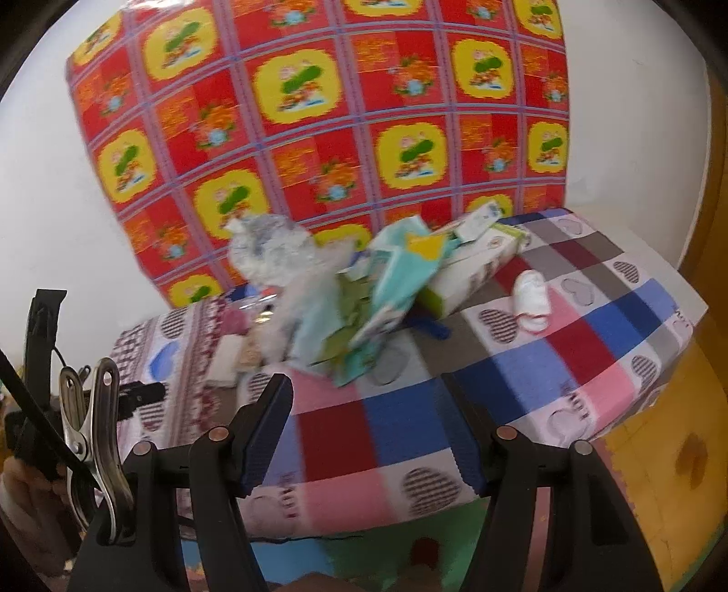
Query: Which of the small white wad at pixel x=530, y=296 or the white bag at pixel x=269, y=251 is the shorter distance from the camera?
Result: small white wad
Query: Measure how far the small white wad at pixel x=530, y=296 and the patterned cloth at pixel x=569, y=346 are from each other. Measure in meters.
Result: 0.08
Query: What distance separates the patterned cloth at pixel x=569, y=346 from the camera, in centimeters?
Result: 27
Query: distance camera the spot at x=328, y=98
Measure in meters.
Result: 0.32
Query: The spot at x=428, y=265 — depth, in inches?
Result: 11
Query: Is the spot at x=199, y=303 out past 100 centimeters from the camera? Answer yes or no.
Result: No
